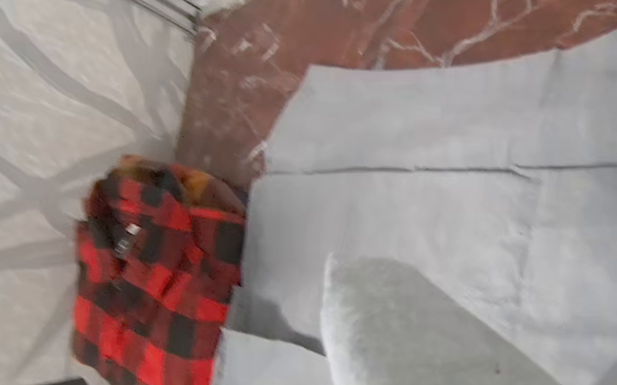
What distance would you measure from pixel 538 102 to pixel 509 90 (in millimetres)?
28

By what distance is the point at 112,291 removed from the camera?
614 mm

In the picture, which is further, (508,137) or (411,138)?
(411,138)

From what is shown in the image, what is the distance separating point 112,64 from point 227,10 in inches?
7.17

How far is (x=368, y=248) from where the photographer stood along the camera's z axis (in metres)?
0.44

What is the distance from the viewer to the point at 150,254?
1.807 ft

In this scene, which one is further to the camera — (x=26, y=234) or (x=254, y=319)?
(x=26, y=234)

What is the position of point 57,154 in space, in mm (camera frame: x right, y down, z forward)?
(-313, -40, 754)

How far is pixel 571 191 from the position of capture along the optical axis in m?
0.31

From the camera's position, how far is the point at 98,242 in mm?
626

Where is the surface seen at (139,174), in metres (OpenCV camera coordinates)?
(-0.195, -0.015, 0.678)

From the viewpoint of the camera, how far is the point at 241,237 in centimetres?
53.8

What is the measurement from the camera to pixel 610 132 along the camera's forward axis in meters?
0.30

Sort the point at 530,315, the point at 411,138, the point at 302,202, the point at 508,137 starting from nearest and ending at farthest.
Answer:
1. the point at 530,315
2. the point at 508,137
3. the point at 411,138
4. the point at 302,202

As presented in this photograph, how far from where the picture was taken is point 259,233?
1.756 ft

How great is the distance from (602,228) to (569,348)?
3.00 inches

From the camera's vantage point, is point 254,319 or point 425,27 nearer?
point 425,27

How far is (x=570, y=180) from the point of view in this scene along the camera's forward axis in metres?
0.31

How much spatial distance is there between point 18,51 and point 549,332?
705 millimetres

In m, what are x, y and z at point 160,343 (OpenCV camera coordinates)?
(-0.141, 0.145, 0.532)

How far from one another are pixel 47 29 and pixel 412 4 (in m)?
0.50

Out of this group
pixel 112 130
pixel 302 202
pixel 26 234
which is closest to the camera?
pixel 302 202

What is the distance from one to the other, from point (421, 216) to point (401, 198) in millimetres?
28
